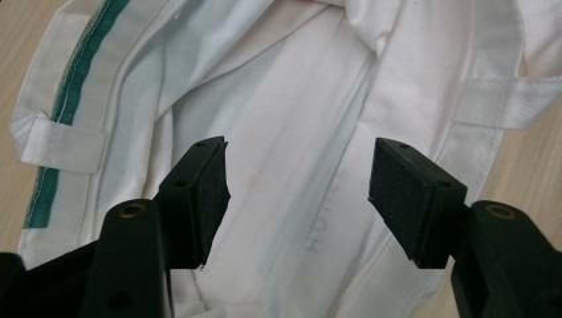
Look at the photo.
(1) What's the depth of the surface at 318,145 in this frame (metres)? Round it. Return JSON.
Solution: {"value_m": 0.20}
(2) What's the depth of the surface at 62,62 in this frame (metres)? Round it. Return JSON.
Solution: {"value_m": 0.26}
(3) What's the depth of the surface at 94,191 in this frame (metres)? Round it. Return JSON.
Solution: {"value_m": 0.17}
(4) What's the depth of the surface at 39,174 in this frame (metres)? Round it. Return JSON.
Solution: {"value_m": 0.14}
(5) What's the depth of the surface at 255,247 in this frame (metres)? Round it. Return JSON.
Solution: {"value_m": 0.20}
